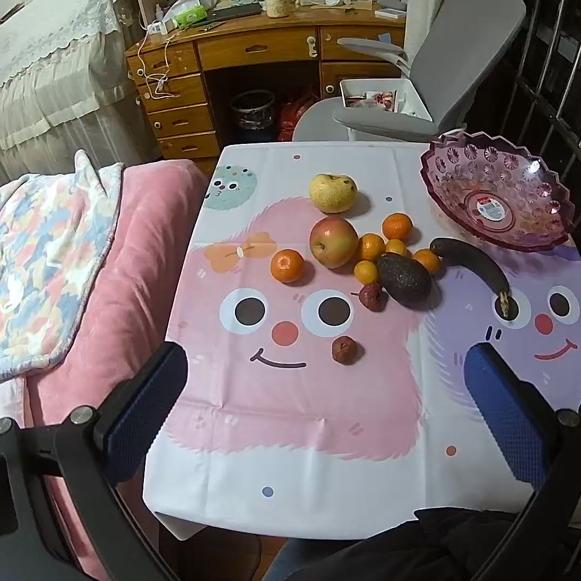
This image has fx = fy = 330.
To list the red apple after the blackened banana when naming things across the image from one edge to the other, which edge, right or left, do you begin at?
right
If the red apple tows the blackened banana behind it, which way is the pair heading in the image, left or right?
left
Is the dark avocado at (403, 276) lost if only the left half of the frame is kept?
yes
